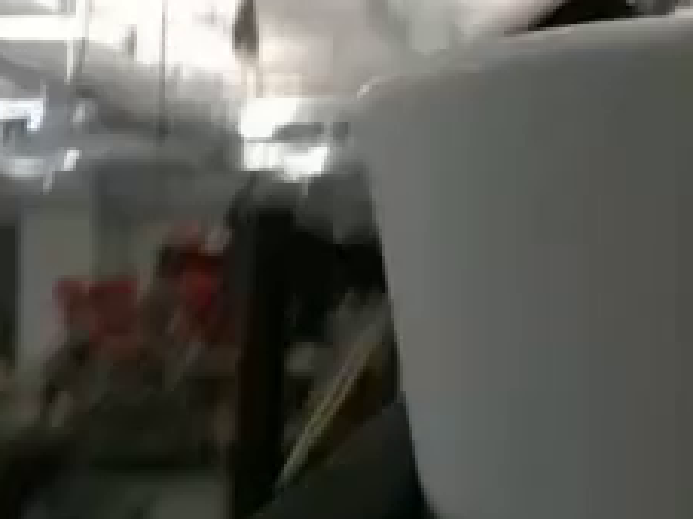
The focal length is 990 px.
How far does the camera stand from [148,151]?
438.7 cm

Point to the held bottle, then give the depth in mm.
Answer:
(605, 349), 76 mm

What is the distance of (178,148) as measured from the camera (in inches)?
172.17

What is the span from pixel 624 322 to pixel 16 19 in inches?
181.21

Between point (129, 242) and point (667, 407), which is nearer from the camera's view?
point (667, 407)

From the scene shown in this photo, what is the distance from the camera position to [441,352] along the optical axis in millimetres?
84

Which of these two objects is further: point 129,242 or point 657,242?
point 129,242

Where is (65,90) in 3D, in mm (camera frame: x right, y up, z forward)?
(-1126, 700, 4377)

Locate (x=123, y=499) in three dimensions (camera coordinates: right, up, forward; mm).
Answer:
(-852, -950, 4135)

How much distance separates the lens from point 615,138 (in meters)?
0.08

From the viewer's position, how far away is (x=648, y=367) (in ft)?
0.25

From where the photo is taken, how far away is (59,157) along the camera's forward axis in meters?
4.40

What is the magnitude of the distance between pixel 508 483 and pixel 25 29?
180.38 inches

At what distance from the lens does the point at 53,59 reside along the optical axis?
436.7cm

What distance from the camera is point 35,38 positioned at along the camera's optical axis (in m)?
4.37

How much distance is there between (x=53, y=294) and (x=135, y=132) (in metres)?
0.74
